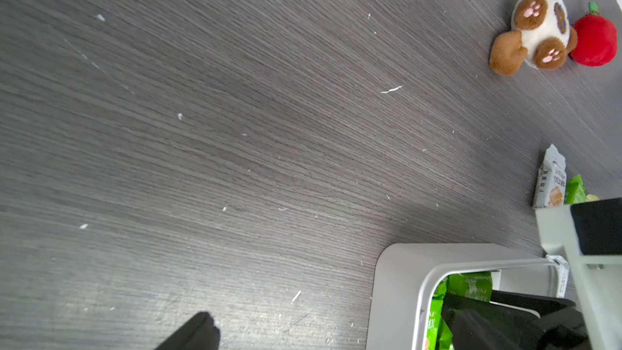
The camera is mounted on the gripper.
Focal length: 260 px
Question: Would moving the gripper 28 mm in its pointing direction leave it still before the box at (x=393, y=319)? Format: JSON
Answer: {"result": true}

Question: Looking at the image, is the box at (x=393, y=319) situated on the gripper's left or right? Format: JSON
Answer: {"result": "right"}

